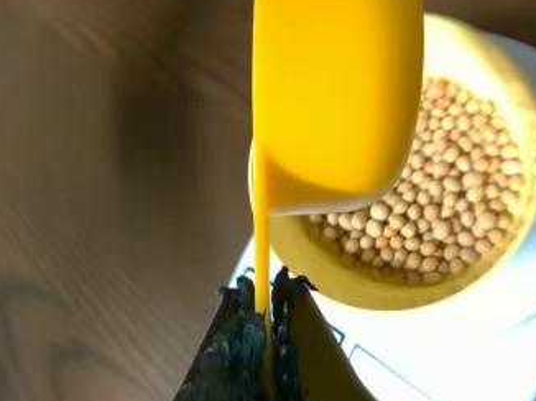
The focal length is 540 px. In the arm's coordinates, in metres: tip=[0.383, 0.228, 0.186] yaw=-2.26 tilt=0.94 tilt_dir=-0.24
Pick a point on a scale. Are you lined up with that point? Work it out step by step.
Scale: at (451, 359)
Going straight down, the gripper lands at: (456, 349)
Gap right in the picture ≈ -0.002 m
Gap up in the picture ≈ -0.003 m
Picture right, in the arm's axes = (cos(yaw), sin(yaw)) = (cos(-2.26), sin(-2.26)) = (-0.636, -0.772)
Picture up, in the arm's axes = (-sin(yaw), cos(yaw)) = (0.772, -0.636)
Move = gap right · picture right + gap up · picture up = -0.002 · (-0.636, -0.772) + (-0.003) · (0.772, -0.636) = (-0.001, 0.003) m
New position = tip + move = (0.383, 0.228) + (-0.001, 0.003) = (0.382, 0.231) m
Distance to move = √((-0.001)² + 0.003²) = 0.003 m
Lined up (within 0.02 m)? 0.003 < 0.02, so yes
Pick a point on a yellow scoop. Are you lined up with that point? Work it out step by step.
Yellow scoop: at (339, 33)
Going straight down, the gripper lands at: (456, 349)
Gap right in the picture ≈ 0.024 m (measured in the arm's xy plane; from this camera angle, the point appears left of the landing spot)
Gap up in the picture ≈ 0.050 m
Picture right, in the arm's axes = (cos(yaw), sin(yaw)) = (cos(-2.26), sin(-2.26)) = (-0.636, -0.772)
Picture up, in the arm's axes = (-sin(yaw), cos(yaw)) = (0.772, -0.636)
Move = gap right · picture right + gap up · picture up = 0.024 · (-0.636, -0.772) + 0.050 · (0.772, -0.636) = (0.023, -0.050) m
New position = tip + move = (0.383, 0.228) + (0.023, -0.050) = (0.406, 0.178) m
Distance to move = √(0.023² + (-0.050)²) = 0.055 m
Lined up (within 0.02 m)? 0.055 ≥ 0.02, so no
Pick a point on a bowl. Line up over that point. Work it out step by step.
Bowl: at (466, 59)
Going straight down, the gripper lands at: (456, 349)
Gap right in the picture ≈ 0.031 m
Gap up in the picture ≈ 0.102 m
Picture right, in the arm's axes = (cos(yaw), sin(yaw)) = (cos(-2.26), sin(-2.26)) = (-0.636, -0.772)
Picture up, in the arm's axes = (-sin(yaw), cos(yaw)) = (0.772, -0.636)
Move = gap right · picture right + gap up · picture up = 0.031 · (-0.636, -0.772) + 0.102 · (0.772, -0.636) = (0.059, -0.089) m
New position = tip + move = (0.383, 0.228) + (0.059, -0.089) = (0.442, 0.139) m
Distance to move = √(0.059² + (-0.089)²) = 0.107 m
Lined up already (within 0.02 m)? 0.107 ≥ 0.02, so no
